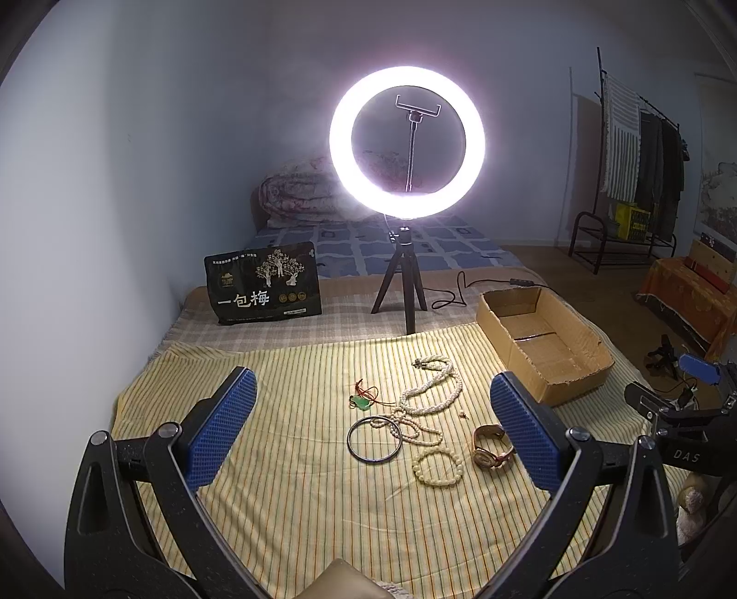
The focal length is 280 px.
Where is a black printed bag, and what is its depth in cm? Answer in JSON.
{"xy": [263, 288], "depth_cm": 55.1}
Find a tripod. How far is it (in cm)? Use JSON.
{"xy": [408, 295], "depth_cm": 51.5}
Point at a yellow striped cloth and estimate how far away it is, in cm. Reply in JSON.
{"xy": [286, 484], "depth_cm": 26.8}
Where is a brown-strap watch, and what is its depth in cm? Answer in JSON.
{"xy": [492, 449], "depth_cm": 30.0}
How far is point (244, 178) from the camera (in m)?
1.087
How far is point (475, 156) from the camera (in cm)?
42.2
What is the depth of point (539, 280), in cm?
73.4
